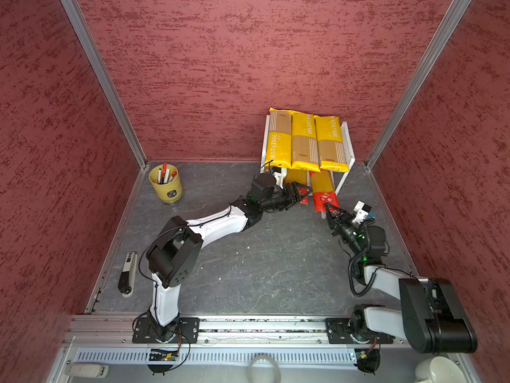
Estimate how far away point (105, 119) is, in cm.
95.2
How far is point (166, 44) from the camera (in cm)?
82.5
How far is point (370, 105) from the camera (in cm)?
101.8
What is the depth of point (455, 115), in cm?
76.3
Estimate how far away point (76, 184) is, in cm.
78.5
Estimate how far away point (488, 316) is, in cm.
66.2
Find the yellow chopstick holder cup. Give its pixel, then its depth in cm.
(165, 179), 101.7 cm
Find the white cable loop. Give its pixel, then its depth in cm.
(272, 359), 70.9 cm
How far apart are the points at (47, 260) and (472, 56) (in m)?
1.378
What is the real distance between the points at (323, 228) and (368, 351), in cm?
42.7
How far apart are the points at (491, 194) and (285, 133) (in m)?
0.602
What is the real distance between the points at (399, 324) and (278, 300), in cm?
38.8
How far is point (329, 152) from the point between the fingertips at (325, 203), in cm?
18.3
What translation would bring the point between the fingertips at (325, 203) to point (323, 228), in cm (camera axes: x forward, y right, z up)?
15.7, 4.4, -11.6
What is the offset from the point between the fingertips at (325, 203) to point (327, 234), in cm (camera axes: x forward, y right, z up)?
13.8, 5.3, -13.9
